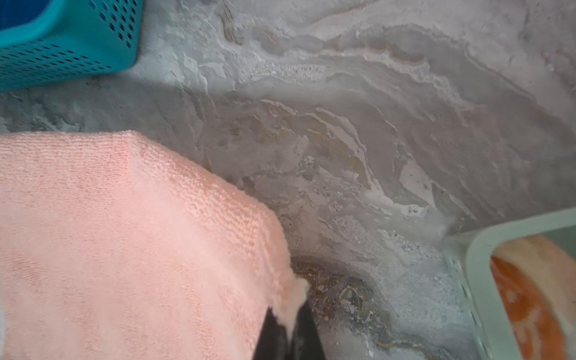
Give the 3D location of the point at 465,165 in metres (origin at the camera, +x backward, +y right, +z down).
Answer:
(-0.197, 0.137, -0.011)

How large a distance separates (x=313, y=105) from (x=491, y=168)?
14.7cm

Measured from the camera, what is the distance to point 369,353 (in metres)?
0.198

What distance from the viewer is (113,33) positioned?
248 millimetres

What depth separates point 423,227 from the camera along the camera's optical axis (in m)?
0.199

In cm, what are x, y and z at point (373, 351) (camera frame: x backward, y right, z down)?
(-19.8, 6.2, 11.7)

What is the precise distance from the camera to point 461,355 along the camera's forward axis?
184 millimetres

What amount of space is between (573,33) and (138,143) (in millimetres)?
334

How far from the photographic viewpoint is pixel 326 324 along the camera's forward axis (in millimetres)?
207

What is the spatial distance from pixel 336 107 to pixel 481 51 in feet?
0.411

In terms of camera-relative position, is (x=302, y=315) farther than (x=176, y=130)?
No

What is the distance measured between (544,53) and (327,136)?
178 millimetres

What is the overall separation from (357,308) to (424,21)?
9.23 inches

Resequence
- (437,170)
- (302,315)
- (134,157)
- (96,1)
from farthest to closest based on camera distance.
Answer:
1. (96,1)
2. (437,170)
3. (134,157)
4. (302,315)

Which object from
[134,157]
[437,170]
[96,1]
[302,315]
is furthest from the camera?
[96,1]

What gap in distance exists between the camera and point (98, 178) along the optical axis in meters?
0.198

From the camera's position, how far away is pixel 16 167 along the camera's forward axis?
19.9 cm

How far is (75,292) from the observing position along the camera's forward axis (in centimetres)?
24.4

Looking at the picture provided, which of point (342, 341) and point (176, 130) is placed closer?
point (342, 341)

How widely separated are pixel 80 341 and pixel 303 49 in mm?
328

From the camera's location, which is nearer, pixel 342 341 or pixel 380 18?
pixel 342 341

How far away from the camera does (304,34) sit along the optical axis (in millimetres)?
244

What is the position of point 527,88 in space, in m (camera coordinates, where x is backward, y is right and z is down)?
(-0.193, 0.186, -0.067)
